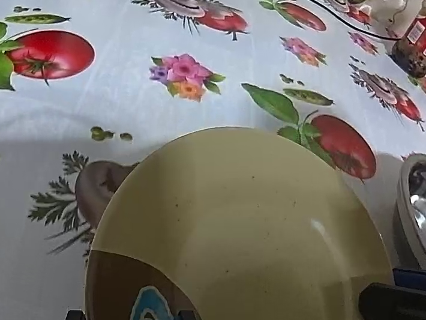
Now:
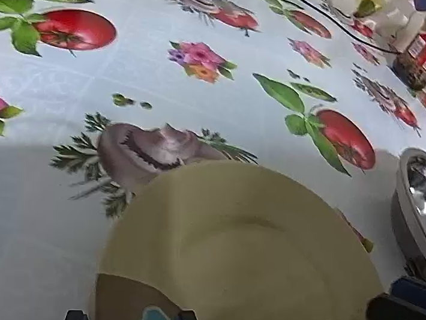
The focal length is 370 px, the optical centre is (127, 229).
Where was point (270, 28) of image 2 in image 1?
[260, 27]
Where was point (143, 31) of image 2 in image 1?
[123, 48]
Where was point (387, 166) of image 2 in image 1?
[389, 172]
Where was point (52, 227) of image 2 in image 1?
[33, 285]
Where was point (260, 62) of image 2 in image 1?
[250, 69]
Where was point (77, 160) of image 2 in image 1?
[55, 209]
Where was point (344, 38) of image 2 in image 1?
[339, 28]
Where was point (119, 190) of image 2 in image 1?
hidden
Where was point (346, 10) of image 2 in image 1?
out of view
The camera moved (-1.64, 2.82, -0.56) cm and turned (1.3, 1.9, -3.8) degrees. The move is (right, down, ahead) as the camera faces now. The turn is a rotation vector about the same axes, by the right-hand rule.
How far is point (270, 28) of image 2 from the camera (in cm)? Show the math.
Match in image 1: (260, 27)
Lens distortion: too large to triangulate
Depth ≈ 34.7 cm
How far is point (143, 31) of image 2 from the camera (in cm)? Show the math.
Match in image 1: (123, 48)
Lens distortion: too large to triangulate
Depth ≈ 27.7 cm
